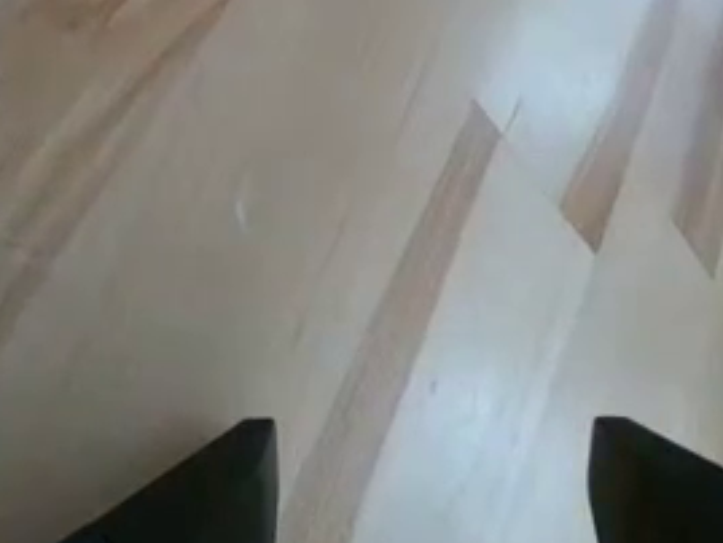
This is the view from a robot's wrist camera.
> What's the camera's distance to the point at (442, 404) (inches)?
5.4 in
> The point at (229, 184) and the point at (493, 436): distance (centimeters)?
6.4 cm
